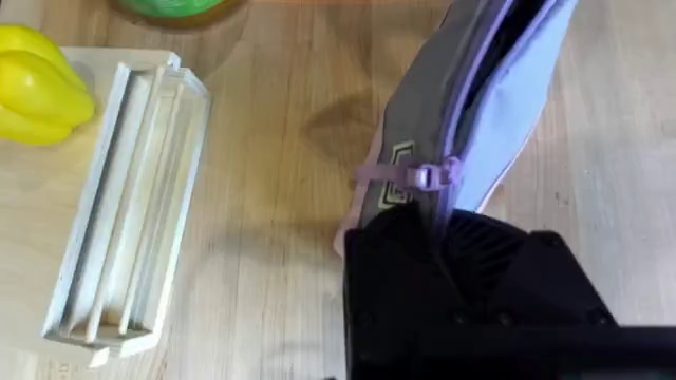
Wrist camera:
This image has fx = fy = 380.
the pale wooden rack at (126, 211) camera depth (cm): 24.9
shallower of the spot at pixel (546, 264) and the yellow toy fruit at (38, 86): spot at pixel (546, 264)
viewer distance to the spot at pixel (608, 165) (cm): 26.5
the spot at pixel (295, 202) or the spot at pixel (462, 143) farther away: spot at pixel (295, 202)
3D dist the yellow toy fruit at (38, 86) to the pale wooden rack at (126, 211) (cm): 8.8
